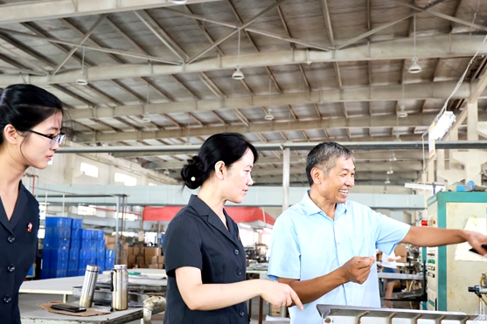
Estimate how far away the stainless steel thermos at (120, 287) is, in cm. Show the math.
Edge pixels: (119, 264), (120, 310)
Real size across the view: about 24.6 cm
Apparent size = sqrt((120 - 119)^2 + (310 - 264)^2) = 46 px
Focal length: about 480 px
Depth = focal length * real size / apparent size = 480 * 24.6 / 46 = 256.7 cm
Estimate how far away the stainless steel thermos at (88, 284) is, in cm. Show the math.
Edge pixels: (93, 264), (84, 308)
Real size across the view: about 23.5 cm
Apparent size = sqrt((93 - 84)^2 + (308 - 264)^2) = 45 px
Depth = focal length * real size / apparent size = 480 * 23.5 / 45 = 250.7 cm
